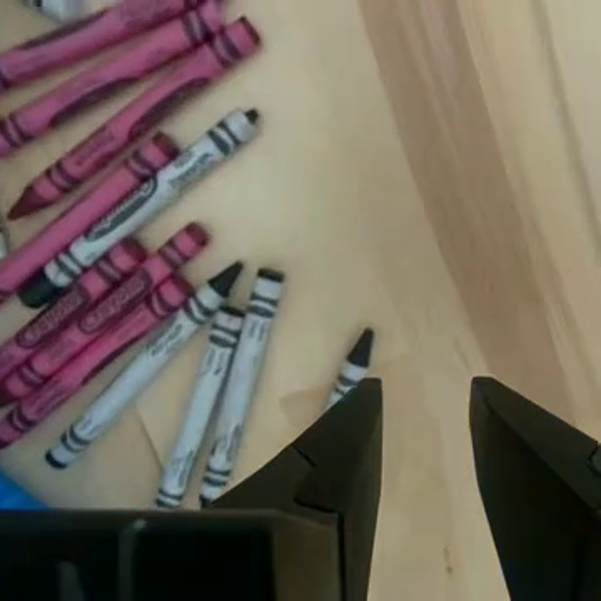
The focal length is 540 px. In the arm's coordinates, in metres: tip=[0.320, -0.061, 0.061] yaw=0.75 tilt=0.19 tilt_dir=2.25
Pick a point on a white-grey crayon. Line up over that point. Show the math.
White-grey crayon: pixel (214, 361)
Going straight down, the gripper lands at: (412, 327)
Error right in the picture: about -0.063 m
Error up in the picture: about -0.010 m
Picture right, in the arm's axes = (cos(yaw), sin(yaw)) = (cos(0.75), sin(0.75)) = (0.732, 0.682)
Picture up, in the arm's axes = (-sin(yaw), cos(yaw)) = (-0.682, 0.732)
Move = error right * picture right + error up * picture up = -0.063 * (0.732, 0.682) + (-0.010) * (-0.682, 0.732) = (-0.039, -0.050) m
Target = tip + move = (0.320, -0.061) + (-0.039, -0.050) = (0.281, -0.111) m
Distance to move = sqrt((-0.039)^2 + (-0.050)^2) = 0.063 m
Lined up already (within 0.02 m)? 0.063 >= 0.02, so no
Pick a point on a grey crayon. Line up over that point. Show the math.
Grey crayon: pixel (204, 303)
Going straight down, the gripper lands at: (412, 327)
Error right in the picture: about -0.065 m
Error up in the picture: about 0.010 m
Picture right, in the arm's axes = (cos(yaw), sin(yaw)) = (cos(0.75), sin(0.75)) = (0.732, 0.682)
Picture up, in the arm's axes = (-sin(yaw), cos(yaw)) = (-0.682, 0.732)
Move = error right * picture right + error up * picture up = -0.065 * (0.732, 0.682) + 0.010 * (-0.682, 0.732) = (-0.054, -0.037) m
Target = tip + move = (0.320, -0.061) + (-0.054, -0.037) = (0.266, -0.098) m
Distance to move = sqrt((-0.054)^2 + (-0.037)^2) = 0.065 m
Lined up already (within 0.02 m)? 0.065 >= 0.02, so no
